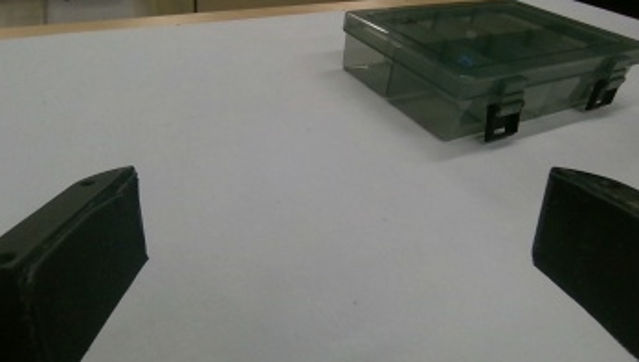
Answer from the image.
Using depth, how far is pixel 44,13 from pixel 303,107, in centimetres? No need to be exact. Somewhere around 283 centimetres.
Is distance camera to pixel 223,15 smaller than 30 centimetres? no
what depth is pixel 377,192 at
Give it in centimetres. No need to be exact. The camera is 22 centimetres from pixel 377,192.
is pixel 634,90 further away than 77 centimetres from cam no
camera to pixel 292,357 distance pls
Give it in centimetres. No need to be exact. 14 centimetres or so.
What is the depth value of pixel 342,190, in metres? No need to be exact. 0.22 metres from the camera.
